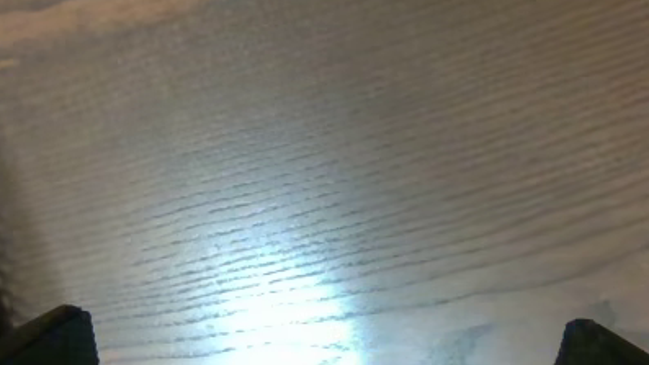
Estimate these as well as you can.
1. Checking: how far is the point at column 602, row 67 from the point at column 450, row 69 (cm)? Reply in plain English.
About 6.6 cm.
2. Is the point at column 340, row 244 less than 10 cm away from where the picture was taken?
no
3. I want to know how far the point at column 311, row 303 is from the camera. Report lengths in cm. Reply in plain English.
26.9 cm or so.
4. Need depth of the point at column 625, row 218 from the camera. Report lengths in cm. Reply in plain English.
24.7 cm, roughly.
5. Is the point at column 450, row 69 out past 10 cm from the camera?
yes
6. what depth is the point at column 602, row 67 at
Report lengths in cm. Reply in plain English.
Roughly 22.9 cm from the viewpoint.
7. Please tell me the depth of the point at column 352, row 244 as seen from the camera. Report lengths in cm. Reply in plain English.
I'd estimate 25.9 cm.
